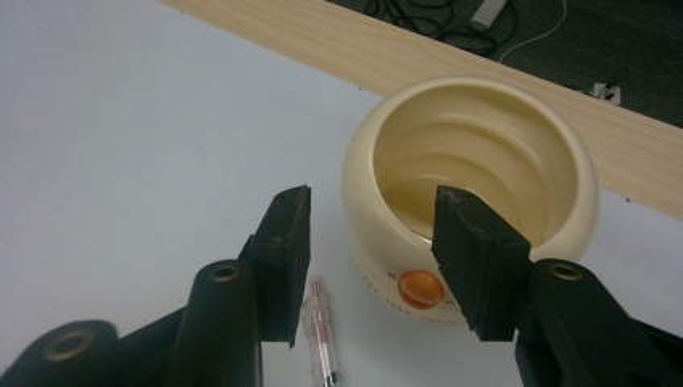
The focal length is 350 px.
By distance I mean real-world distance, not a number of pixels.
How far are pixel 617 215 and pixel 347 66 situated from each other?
22.7 cm

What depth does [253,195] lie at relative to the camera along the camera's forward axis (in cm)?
24.3

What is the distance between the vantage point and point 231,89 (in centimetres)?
28.7

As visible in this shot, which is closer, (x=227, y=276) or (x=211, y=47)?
(x=227, y=276)

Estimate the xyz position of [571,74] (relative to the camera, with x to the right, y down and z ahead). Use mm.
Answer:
(700, -361, 1050)

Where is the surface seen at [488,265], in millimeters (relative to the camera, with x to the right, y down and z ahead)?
(30, 15, 71)

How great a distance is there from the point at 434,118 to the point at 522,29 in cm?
123.0

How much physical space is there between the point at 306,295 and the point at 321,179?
7.9 centimetres

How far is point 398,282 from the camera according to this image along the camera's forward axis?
13.0 cm

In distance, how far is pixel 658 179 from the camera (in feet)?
0.80

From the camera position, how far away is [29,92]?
300 millimetres

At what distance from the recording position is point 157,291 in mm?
218

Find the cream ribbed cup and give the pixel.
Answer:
[474,186]

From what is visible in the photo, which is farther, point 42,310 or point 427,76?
point 427,76

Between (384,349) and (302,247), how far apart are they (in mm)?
135

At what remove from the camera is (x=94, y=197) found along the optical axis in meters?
0.25

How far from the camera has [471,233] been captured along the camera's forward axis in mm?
77

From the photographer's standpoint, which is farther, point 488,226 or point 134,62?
point 134,62
